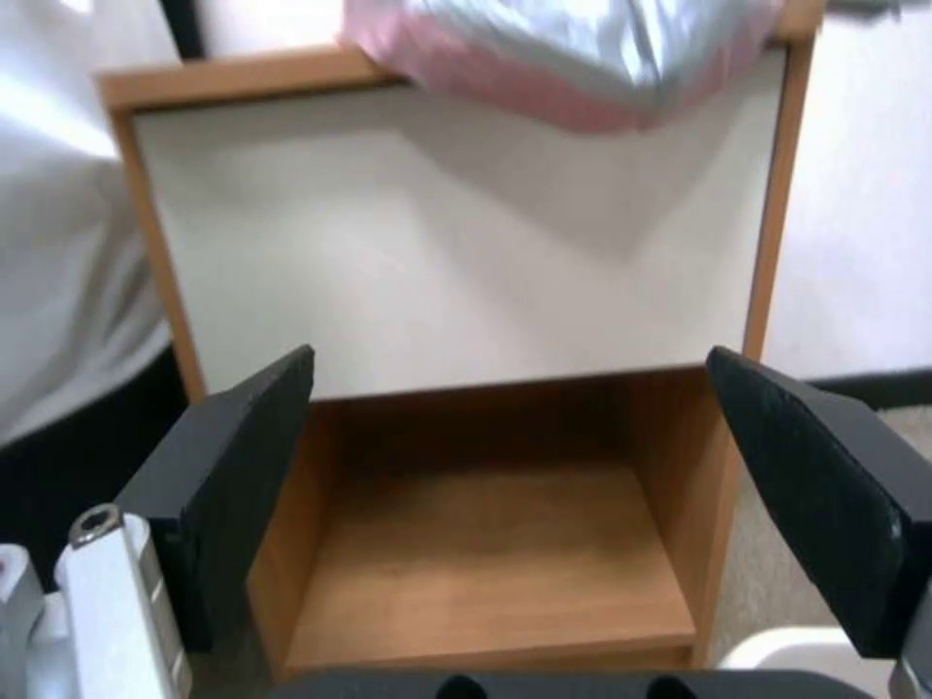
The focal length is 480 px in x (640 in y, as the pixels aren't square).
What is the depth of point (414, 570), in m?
0.484
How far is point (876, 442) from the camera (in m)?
0.081
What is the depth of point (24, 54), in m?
0.293
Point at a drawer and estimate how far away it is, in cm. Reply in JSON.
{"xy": [448, 244], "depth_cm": 28.3}
